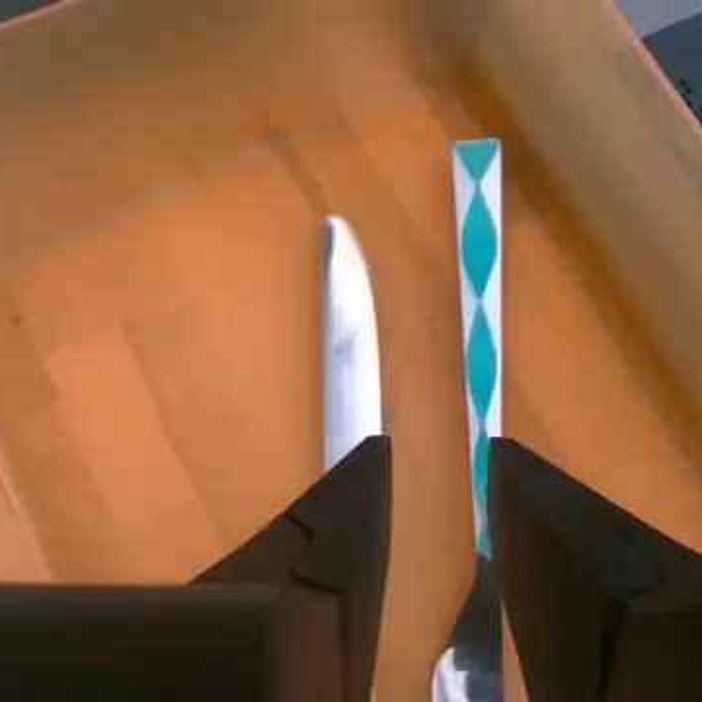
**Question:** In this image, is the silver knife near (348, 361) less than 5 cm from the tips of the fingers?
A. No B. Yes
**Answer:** A. No

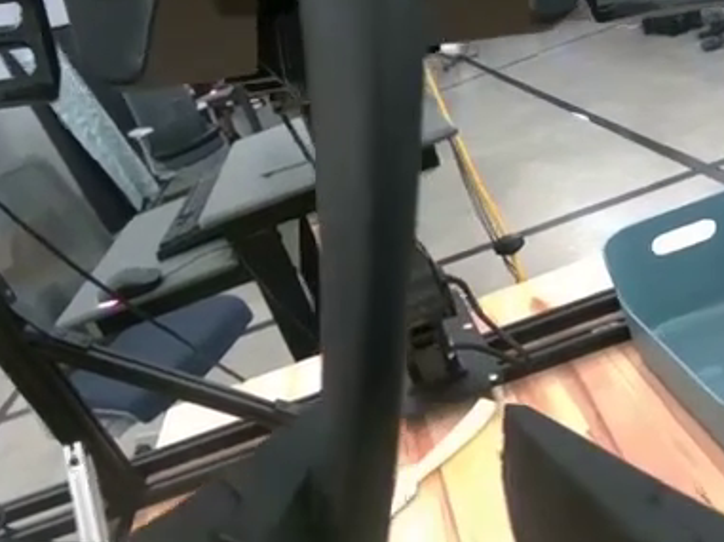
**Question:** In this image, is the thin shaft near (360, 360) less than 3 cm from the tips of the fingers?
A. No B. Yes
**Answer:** A. No

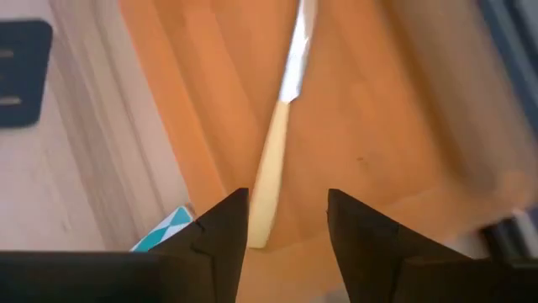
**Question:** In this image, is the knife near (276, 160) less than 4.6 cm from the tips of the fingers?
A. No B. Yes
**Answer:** A. No

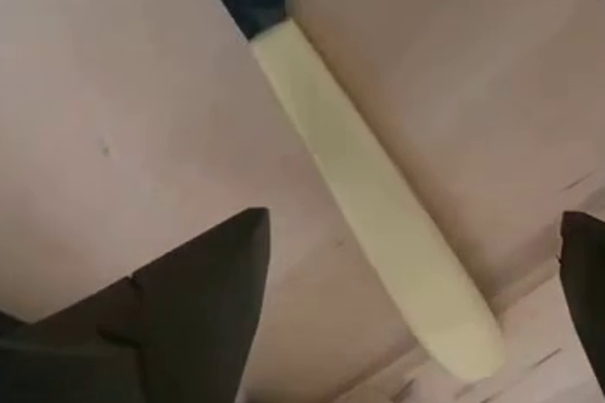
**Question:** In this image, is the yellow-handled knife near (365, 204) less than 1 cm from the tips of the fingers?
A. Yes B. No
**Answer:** B. No

